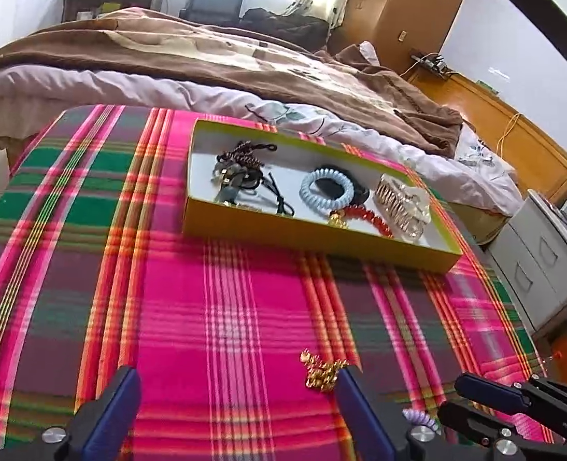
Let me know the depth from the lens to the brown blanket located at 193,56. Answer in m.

Maybe 0.86 metres.

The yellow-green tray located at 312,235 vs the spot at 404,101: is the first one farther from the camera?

No

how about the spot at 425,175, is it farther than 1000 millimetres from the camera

No

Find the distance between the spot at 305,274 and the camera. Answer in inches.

10 inches, roughly.

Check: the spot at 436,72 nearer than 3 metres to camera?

Yes

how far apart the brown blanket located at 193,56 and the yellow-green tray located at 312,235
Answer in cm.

I get 87 centimetres.

